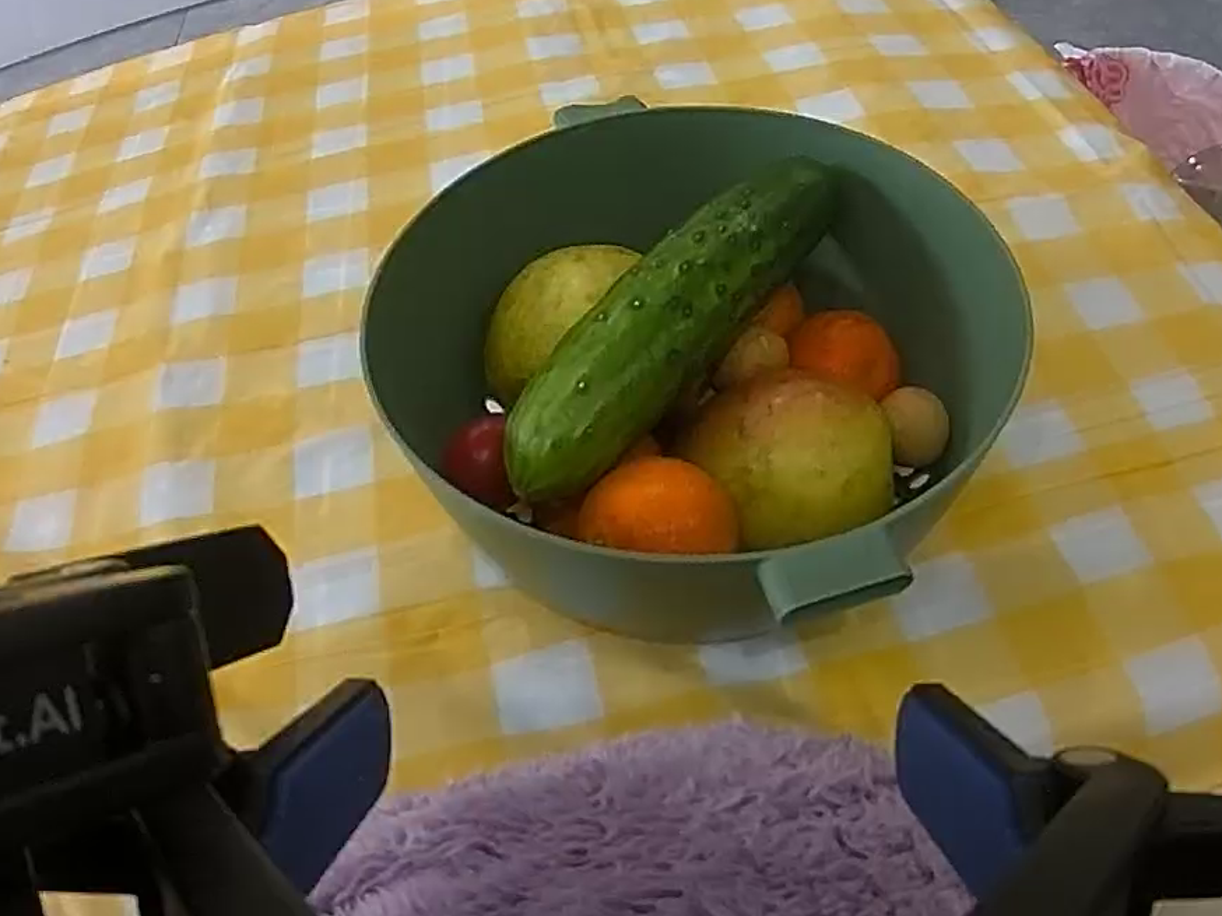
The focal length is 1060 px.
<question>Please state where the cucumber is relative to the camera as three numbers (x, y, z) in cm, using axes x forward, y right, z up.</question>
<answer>28.5, 0.6, 3.1</answer>
